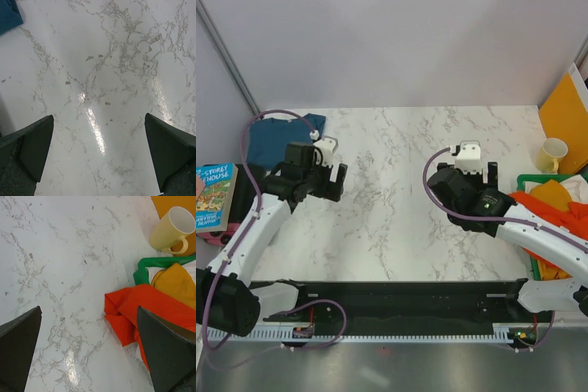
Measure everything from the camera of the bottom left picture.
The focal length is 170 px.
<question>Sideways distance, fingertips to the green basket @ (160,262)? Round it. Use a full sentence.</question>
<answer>Relative to the jaws, the side-to-side position of the green basket @ (160,262) is 18 centimeters right.</answer>
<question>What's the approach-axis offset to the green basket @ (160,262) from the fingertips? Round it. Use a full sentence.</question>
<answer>The axial distance from the jaws to the green basket @ (160,262) is 24 centimeters.</answer>
